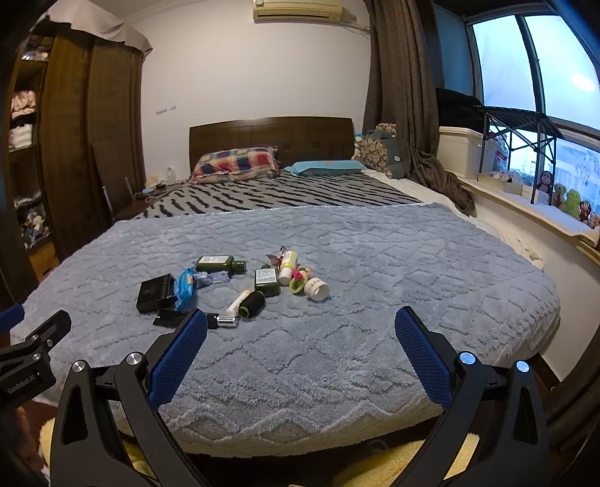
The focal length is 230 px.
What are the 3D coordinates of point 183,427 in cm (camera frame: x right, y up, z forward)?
(-13.4, -21.2, 18.1)

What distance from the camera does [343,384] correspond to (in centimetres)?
23.3

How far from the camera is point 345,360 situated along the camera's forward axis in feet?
0.850

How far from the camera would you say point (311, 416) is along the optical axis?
0.202 metres

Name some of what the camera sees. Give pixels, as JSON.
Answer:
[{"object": "windowsill", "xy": [524, 210]}]

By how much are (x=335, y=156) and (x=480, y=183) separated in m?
1.272

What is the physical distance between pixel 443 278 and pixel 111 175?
1982 millimetres

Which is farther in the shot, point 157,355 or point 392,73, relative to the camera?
point 392,73

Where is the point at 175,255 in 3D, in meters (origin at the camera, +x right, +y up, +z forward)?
(-0.313, -0.022, 0.529)

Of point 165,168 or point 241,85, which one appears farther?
point 165,168

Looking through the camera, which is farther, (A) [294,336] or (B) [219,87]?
(B) [219,87]

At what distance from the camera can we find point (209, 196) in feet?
3.977

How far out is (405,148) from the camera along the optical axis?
1.407m

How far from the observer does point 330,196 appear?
3.508ft

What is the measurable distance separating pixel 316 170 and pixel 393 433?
1.568 meters

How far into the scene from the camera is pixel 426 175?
4.019 ft

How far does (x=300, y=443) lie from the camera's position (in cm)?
18.9

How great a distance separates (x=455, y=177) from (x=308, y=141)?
1.257m
